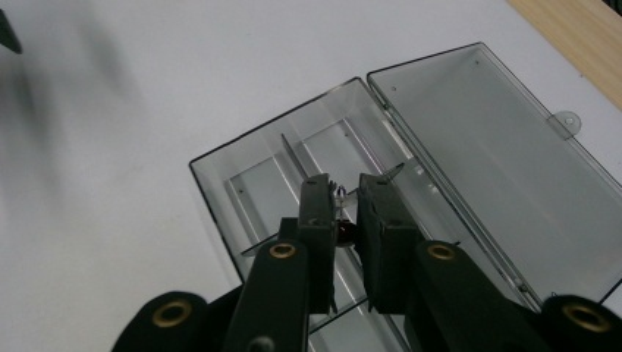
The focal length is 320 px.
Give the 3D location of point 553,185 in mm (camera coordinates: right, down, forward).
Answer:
(169, 7, 220)

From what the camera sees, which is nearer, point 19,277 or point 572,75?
point 19,277

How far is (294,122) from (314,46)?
0.098m

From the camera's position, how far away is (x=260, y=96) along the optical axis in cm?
26.1

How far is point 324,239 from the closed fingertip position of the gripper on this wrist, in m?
0.039

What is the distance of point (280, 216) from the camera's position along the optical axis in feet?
0.737

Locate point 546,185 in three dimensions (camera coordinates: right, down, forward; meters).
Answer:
(0.164, 0.007, 0.220)

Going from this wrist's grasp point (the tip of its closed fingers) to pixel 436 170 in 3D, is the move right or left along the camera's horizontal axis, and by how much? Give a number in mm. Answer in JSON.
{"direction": "right", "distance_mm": 80}

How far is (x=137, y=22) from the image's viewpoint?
0.300 metres

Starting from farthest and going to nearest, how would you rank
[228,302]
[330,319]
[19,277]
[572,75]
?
[572,75] > [19,277] > [330,319] > [228,302]

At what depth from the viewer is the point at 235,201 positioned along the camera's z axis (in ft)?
0.758

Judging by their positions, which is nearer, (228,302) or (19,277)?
(228,302)

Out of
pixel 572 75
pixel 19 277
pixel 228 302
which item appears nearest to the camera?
pixel 228 302

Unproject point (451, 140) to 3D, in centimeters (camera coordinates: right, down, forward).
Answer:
(10.5, -2.7, 23.7)

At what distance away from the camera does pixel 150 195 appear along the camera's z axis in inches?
9.39

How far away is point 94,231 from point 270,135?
149mm

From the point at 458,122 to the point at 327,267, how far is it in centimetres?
20.7

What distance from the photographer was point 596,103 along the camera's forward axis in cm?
23.7

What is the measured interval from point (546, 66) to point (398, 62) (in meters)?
0.115

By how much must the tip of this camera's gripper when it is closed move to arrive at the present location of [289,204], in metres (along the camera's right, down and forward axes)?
(-0.024, 0.014, 0.115)

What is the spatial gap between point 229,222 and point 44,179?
157mm

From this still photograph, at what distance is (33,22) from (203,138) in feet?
0.750

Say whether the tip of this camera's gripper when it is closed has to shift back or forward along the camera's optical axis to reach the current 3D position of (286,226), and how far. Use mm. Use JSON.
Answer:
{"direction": "back", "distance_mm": 26}

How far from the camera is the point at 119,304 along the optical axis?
21.3 centimetres

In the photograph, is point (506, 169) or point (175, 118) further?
point (175, 118)

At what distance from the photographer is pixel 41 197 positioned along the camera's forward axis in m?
0.245

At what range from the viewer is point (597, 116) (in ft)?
0.765
